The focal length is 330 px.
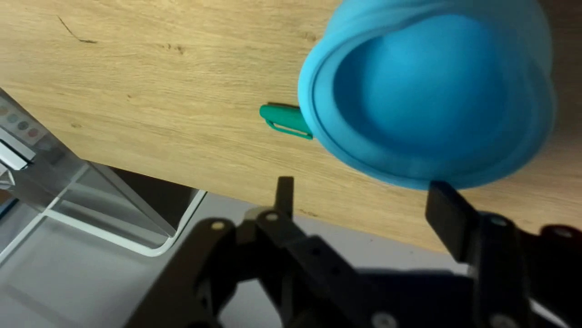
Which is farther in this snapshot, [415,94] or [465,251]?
[415,94]

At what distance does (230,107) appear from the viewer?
32.9 cm

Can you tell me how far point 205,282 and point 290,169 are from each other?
29.0cm

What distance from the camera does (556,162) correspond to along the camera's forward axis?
0.232 meters

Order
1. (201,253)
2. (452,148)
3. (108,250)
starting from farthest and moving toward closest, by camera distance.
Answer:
1. (108,250)
2. (452,148)
3. (201,253)

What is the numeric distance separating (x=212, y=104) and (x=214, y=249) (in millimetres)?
257

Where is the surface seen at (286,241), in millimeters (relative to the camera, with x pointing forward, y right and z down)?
(104, -2, 24)

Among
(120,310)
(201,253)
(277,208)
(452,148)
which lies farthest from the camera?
(120,310)

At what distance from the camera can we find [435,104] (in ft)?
0.546

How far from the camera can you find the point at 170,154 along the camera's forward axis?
1.552 ft

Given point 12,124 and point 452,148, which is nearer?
point 452,148

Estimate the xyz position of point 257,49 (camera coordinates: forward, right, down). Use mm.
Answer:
(257, -28, -89)

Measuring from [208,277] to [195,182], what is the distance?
0.448 meters

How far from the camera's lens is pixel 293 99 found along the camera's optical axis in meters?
0.286

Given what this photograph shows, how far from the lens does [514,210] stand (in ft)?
0.928

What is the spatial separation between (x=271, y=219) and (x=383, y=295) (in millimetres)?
53

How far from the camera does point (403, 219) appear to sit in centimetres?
36.7

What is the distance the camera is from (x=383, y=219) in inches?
15.22

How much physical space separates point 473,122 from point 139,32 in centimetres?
27.5

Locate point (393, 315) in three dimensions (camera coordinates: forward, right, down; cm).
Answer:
(7.0, 2.1, 3.2)

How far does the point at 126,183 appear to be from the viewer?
77.2 centimetres

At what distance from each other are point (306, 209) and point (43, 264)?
0.999 m
